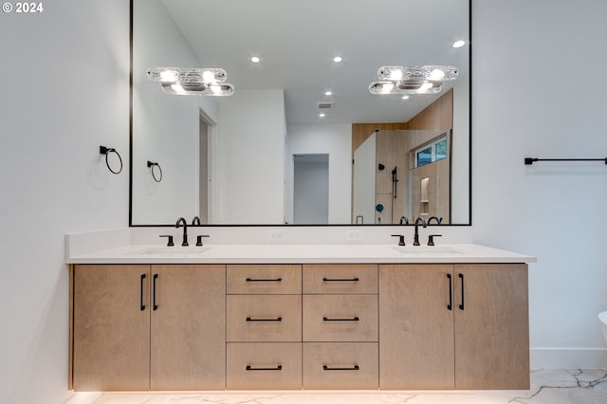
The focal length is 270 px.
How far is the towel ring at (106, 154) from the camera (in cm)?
162.1
